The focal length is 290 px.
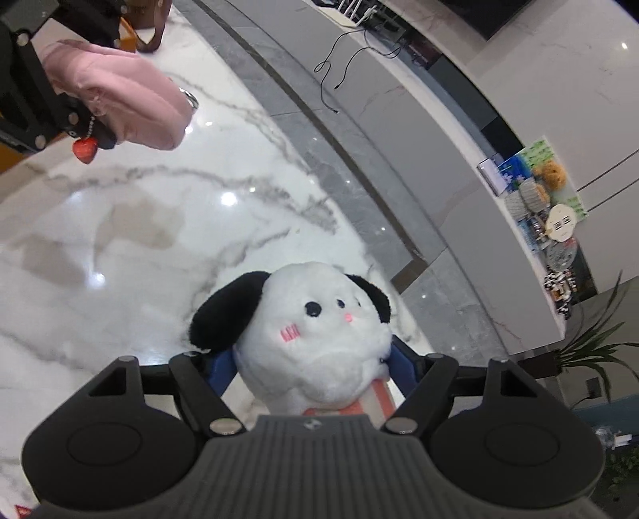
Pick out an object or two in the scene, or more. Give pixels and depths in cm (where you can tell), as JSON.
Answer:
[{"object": "brown bag", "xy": [147, 24]}, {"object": "red heart charm", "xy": [84, 149]}, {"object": "white plush dog", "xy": [319, 331], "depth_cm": 10.9}]

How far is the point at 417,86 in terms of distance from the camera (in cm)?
104.5

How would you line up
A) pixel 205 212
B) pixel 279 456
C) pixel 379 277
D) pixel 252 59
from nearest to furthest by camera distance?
pixel 279 456, pixel 205 212, pixel 379 277, pixel 252 59

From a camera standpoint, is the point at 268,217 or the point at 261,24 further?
the point at 261,24

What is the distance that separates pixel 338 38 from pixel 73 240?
1.35 m

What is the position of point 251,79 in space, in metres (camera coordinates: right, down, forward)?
(-0.259, -0.813, 1.087)

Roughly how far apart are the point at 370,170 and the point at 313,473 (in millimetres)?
1203

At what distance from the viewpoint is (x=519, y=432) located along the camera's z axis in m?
0.05

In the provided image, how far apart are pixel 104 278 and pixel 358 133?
120.9 centimetres

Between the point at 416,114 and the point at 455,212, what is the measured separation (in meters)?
0.42

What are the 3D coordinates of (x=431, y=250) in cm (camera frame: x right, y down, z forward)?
(47.3, -7.3, 112.3)

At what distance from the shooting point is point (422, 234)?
3.720 feet

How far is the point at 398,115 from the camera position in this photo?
3.510 ft

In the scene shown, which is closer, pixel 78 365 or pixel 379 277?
pixel 78 365

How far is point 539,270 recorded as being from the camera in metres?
0.96

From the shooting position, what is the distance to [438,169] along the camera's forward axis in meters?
1.06

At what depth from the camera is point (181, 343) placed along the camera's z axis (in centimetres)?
25.4

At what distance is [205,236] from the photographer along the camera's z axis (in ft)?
0.99
